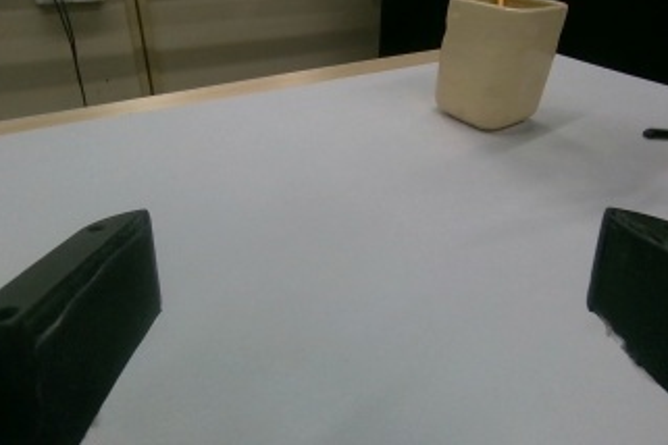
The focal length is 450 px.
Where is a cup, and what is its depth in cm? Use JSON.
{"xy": [502, 38], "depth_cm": 37.4}
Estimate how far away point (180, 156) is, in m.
0.359
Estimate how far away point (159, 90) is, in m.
1.508
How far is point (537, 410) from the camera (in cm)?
18.7
